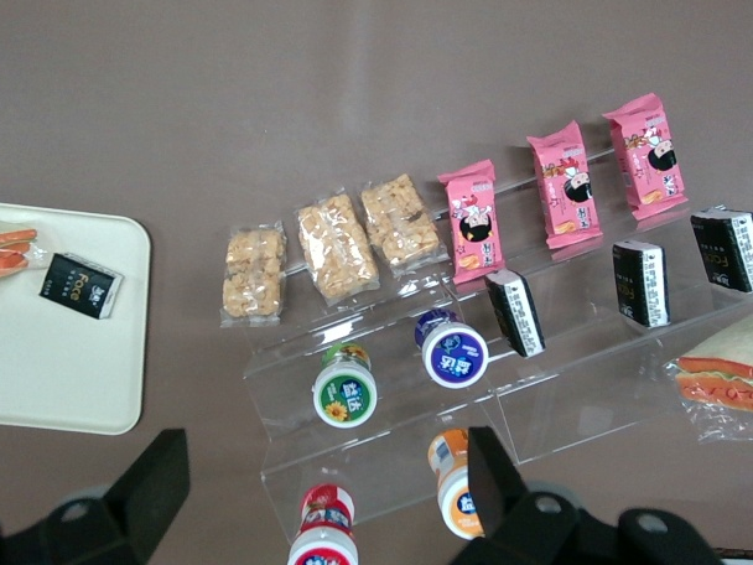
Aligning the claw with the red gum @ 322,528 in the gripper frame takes 2.3 centimetres to the left and 17.9 centimetres down.
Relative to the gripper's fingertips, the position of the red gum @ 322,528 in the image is lower.
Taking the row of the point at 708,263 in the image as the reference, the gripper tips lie below it.
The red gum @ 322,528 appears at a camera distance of 37.4 centimetres.
